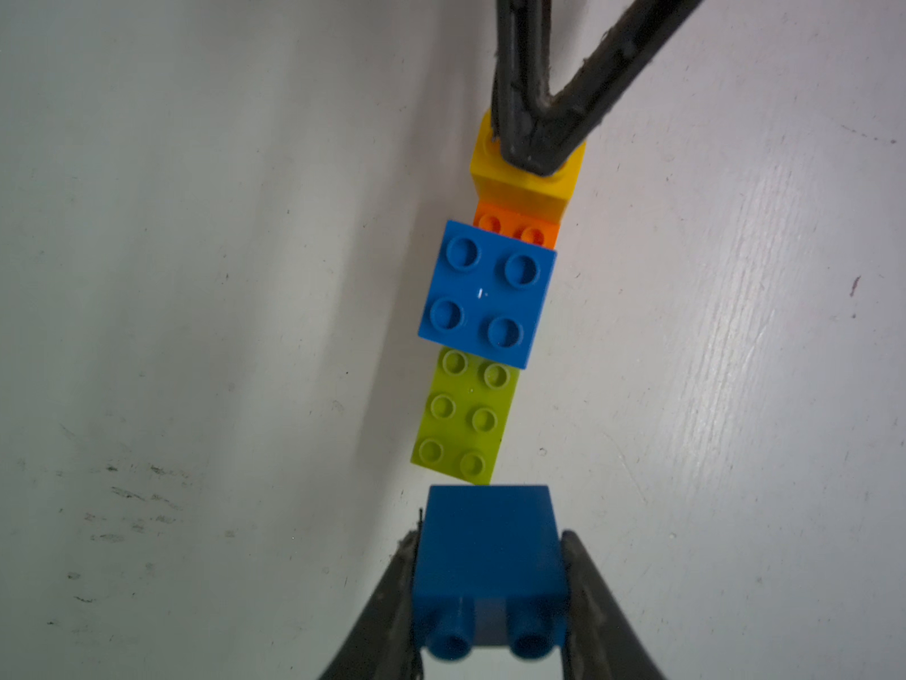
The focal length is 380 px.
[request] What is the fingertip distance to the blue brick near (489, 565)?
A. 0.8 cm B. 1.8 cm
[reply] B.
